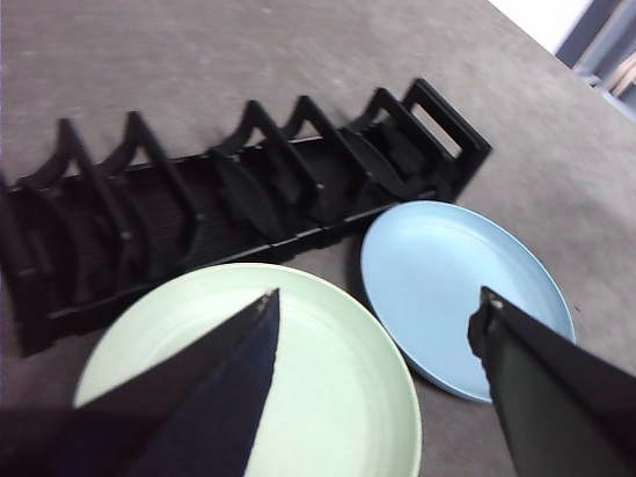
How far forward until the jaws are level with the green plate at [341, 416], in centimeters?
The green plate at [341, 416]: 16.2 cm.
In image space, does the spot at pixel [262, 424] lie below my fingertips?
Yes.
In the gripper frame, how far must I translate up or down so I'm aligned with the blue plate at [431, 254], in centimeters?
It's 14.9 cm down.
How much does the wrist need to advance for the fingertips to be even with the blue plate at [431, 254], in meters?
0.329 m forward.
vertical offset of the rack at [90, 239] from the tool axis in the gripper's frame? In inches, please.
The gripper should go 3.0 in down.
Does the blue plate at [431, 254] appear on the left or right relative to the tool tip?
It's right for the blue plate at [431, 254].
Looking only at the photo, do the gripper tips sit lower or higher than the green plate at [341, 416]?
The gripper tips are higher in the photo.
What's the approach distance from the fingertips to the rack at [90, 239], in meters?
About 0.205 m along the axis.
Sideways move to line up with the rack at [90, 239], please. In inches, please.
Approximately 7.6 in to the left.
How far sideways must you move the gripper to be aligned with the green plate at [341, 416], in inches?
It's 1.0 in to the left.
